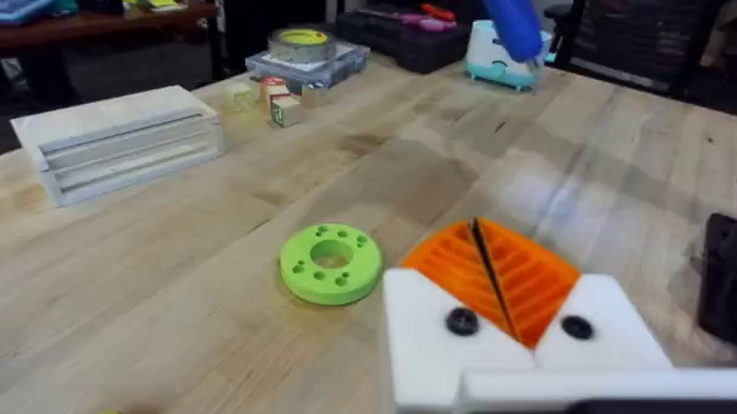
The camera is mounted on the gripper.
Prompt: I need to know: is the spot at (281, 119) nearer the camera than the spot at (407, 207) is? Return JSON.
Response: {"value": false}

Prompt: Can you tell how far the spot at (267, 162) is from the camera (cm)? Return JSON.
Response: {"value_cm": 53.6}

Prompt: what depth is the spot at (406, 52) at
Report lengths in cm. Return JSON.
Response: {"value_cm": 80.9}

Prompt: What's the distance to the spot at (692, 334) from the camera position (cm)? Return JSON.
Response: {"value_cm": 37.2}

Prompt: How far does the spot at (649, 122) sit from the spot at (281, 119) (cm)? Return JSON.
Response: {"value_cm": 58.7}

